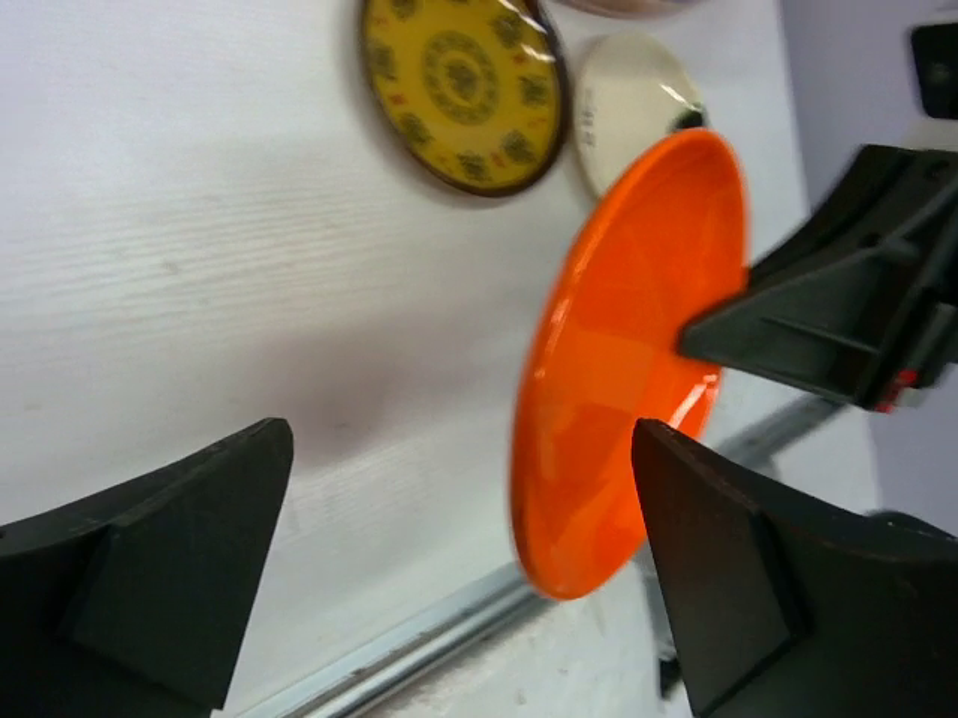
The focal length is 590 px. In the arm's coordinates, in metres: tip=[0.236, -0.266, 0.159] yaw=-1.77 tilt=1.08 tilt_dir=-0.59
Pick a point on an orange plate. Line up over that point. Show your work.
Orange plate: at (656, 255)
Where the gripper would land: (277, 421)
Error right in the picture: about 0.080 m
Error up in the picture: about 0.058 m
Picture right, in the arm's axes = (cos(yaw), sin(yaw)) = (cos(-1.77), sin(-1.77)) = (-0.198, -0.980)
Picture up, in the arm's axes = (-sin(yaw), cos(yaw)) = (0.980, -0.198)
Move = error right * picture right + error up * picture up = 0.080 * (-0.198, -0.980) + 0.058 * (0.980, -0.198) = (0.041, -0.090) m
New position = tip + move = (0.236, -0.266) + (0.041, -0.090) = (0.277, -0.356) m
Distance to move = sqrt(0.041^2 + (-0.090)^2) = 0.099 m
Lined up already (within 0.02 m)? 0.099 >= 0.02, so no
